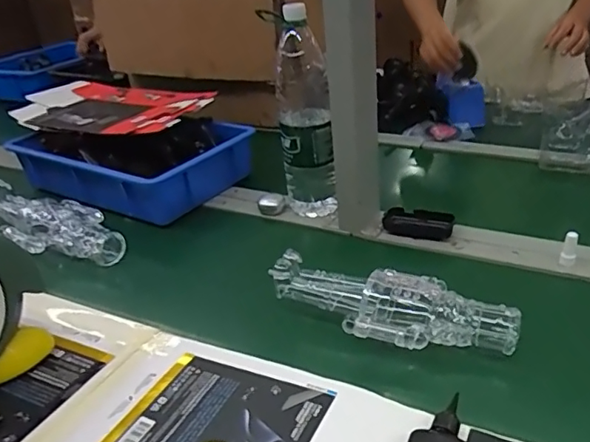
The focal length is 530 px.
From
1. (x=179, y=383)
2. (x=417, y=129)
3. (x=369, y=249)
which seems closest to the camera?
(x=179, y=383)

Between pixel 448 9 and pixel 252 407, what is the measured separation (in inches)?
48.30

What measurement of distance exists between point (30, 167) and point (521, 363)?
97.8cm

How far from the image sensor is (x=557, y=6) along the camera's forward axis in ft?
4.276

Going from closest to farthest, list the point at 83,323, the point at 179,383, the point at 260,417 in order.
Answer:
the point at 260,417 → the point at 179,383 → the point at 83,323

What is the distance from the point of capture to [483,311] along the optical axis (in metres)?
0.572

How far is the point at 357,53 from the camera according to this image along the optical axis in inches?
27.34

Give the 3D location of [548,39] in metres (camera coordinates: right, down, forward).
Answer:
(0.587, -0.420, 1.187)

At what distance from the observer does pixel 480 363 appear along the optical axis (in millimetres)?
587

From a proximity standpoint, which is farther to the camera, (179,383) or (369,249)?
(369,249)

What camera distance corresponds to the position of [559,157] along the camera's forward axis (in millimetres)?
954

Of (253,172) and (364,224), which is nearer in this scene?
(364,224)

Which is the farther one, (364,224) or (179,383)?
(364,224)

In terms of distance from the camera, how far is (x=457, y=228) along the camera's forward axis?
2.628 ft

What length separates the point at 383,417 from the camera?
19.52 inches

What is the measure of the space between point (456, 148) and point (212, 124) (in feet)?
1.671

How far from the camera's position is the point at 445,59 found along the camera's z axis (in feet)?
3.524

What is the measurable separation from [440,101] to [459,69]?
19.4cm

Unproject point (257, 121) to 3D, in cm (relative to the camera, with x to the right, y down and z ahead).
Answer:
(-8.2, -22.7, 123.7)

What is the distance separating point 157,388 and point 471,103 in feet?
3.015

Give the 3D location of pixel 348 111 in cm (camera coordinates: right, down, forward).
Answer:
(7.9, -15.8, 77.3)

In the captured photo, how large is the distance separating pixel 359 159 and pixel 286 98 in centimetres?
15.7

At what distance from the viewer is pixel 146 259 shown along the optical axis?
87.5 cm
